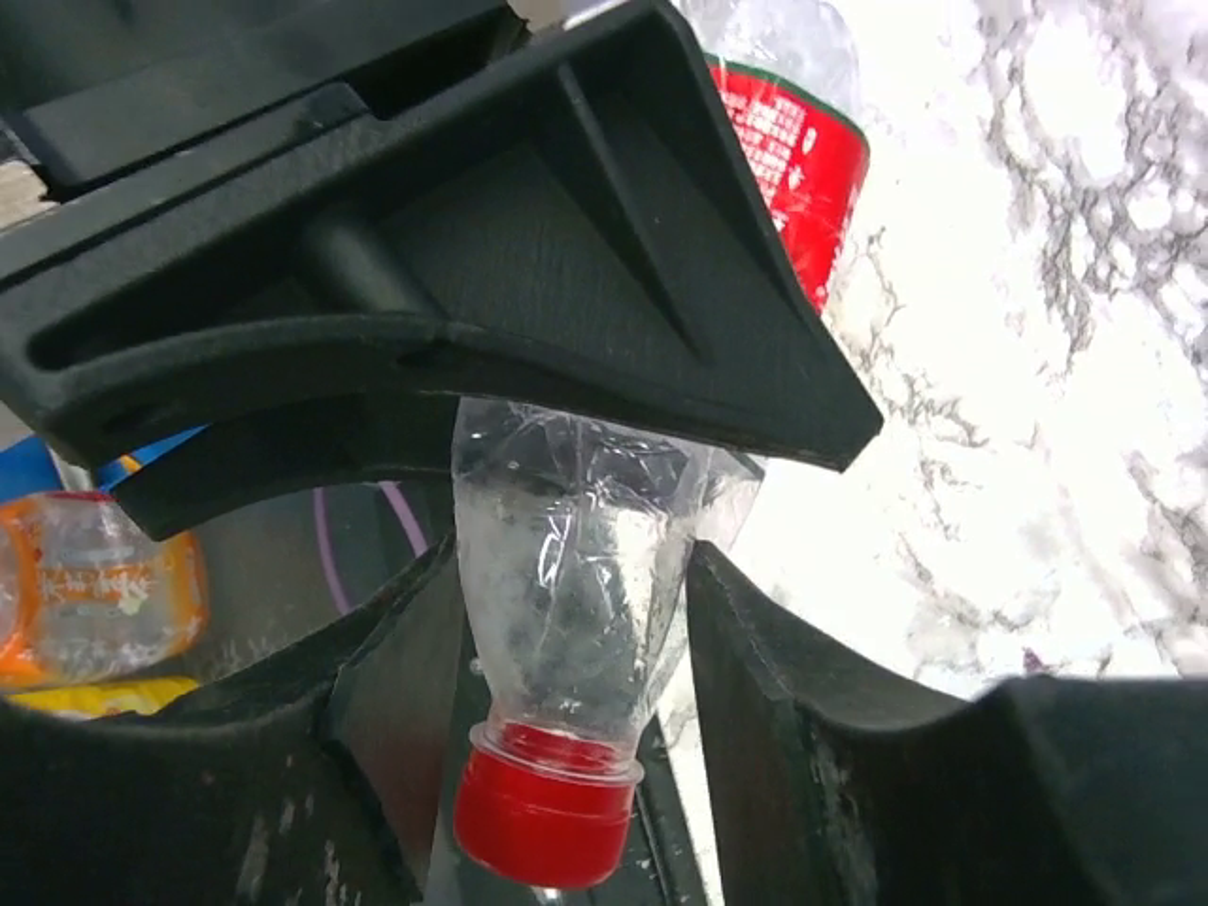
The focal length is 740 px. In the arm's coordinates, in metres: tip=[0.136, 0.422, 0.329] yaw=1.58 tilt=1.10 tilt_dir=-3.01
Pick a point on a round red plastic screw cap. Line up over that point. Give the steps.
Round red plastic screw cap: pixel (535, 820)
Spot straight below the gripper: (580, 555)
Error right in the picture ≈ -0.001 m
Error up in the picture ≈ -0.045 m
Picture right, in the arm's axes = (cos(yaw), sin(yaw)) = (cos(1.58), sin(1.58)) = (-0.009, 1.000)
Picture up, in the arm's axes = (-sin(yaw), cos(yaw)) = (-1.000, -0.009)
Move = error right × picture right + error up × picture up = -0.001 × (-0.009, 1.000) + (-0.045) × (-1.000, -0.009) = (0.045, -0.001) m
Goal = tip + move = (0.136, 0.422) + (0.045, -0.001) = (0.181, 0.421) m
Length of the move = √(0.045² + (-0.001)²) = 0.045 m
Lined up before moving (within 0.02 m)? 0.045 ≥ 0.02, so no
